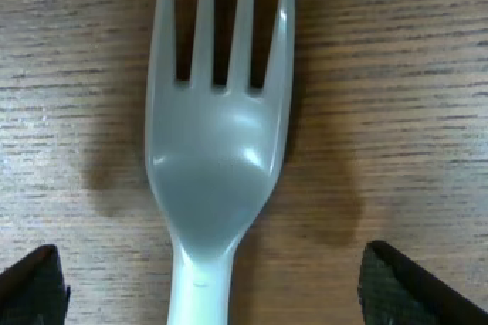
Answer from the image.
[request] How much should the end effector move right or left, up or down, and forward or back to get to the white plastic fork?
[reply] Move 1mm to the right, 34mm up and 2mm back.
